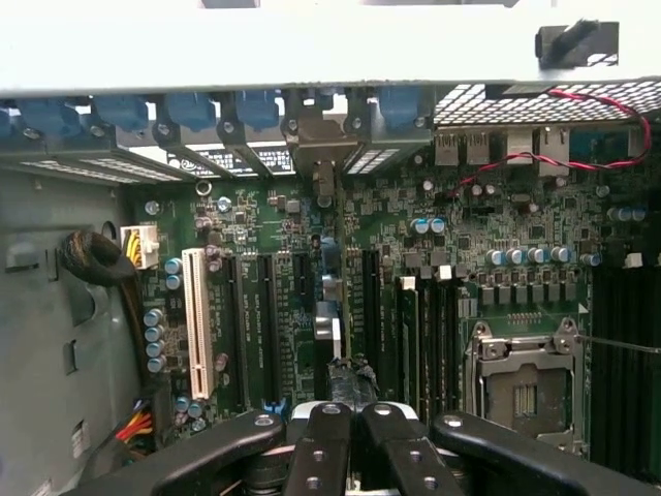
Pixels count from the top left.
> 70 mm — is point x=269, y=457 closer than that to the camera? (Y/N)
N
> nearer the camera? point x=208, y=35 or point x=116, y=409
point x=208, y=35
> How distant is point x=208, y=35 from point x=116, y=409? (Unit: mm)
205 mm
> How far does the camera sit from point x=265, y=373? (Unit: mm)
244 mm
